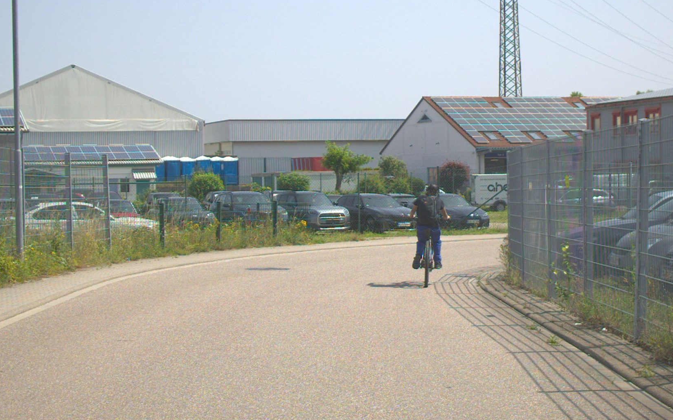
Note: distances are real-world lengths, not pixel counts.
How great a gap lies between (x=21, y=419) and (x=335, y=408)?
6.87ft

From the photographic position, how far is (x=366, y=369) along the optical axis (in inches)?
454

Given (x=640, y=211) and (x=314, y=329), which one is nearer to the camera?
(x=640, y=211)

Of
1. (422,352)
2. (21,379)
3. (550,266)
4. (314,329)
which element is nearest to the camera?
(21,379)

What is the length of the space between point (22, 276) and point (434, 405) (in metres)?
12.7

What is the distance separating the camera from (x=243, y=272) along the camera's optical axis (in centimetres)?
2455

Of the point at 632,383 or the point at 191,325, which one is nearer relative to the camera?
the point at 632,383

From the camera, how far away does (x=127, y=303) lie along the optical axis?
17.9m

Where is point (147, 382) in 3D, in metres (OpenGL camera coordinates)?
(-1.45, -1.31, -10.74)

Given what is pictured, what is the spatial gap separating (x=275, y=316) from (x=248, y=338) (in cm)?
249

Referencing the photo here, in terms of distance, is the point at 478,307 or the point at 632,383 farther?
the point at 478,307

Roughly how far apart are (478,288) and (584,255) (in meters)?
4.88

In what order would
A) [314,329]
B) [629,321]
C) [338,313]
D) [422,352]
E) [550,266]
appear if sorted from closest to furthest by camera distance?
[422,352] → [629,321] → [314,329] → [338,313] → [550,266]

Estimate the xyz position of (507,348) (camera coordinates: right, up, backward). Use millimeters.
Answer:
(1617, -1297, -13198)

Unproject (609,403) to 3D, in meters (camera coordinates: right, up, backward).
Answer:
(1.92, -1.36, -9.87)

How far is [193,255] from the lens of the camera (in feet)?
95.1

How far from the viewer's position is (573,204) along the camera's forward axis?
17.2 meters

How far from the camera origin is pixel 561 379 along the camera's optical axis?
36.7 feet

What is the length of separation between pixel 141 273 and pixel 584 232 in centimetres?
1002

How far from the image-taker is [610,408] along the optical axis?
9.65 meters

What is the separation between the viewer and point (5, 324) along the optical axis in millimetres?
15081

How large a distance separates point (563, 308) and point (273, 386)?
7397mm

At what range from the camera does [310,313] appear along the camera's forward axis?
16715 millimetres
